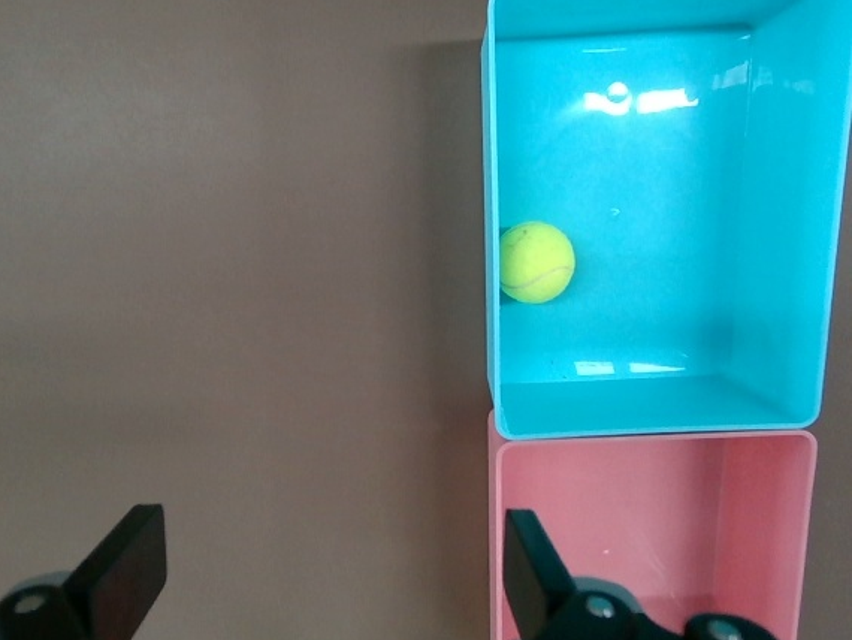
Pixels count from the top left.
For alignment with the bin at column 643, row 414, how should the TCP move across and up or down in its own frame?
right 8.9 in, down 2.2 in
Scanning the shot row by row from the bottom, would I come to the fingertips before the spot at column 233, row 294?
yes
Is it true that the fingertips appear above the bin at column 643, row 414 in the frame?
no
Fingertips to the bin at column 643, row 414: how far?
14.5 in
